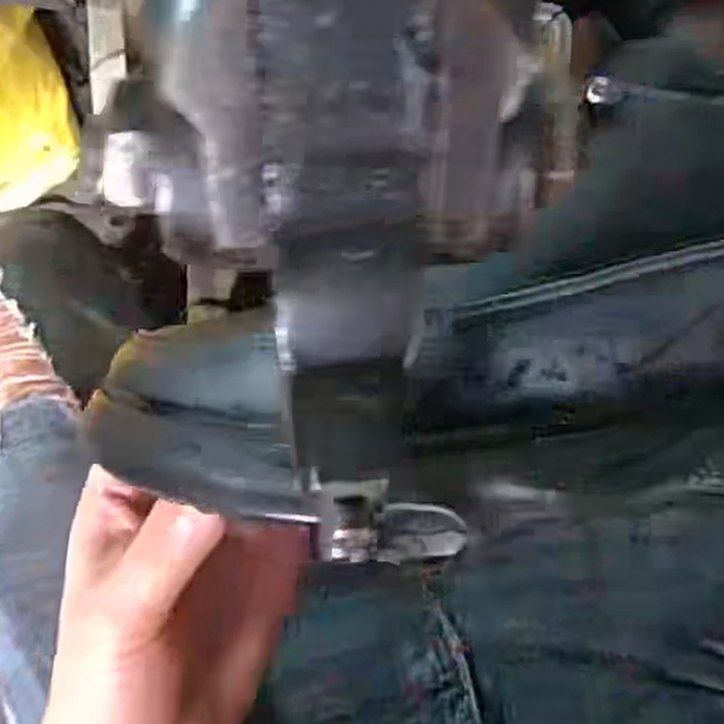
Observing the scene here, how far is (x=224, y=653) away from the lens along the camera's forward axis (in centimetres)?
31.6

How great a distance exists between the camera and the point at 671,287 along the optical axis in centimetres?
16.2

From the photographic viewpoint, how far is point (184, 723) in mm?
306

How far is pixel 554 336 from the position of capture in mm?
171

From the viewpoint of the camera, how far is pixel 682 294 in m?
0.162
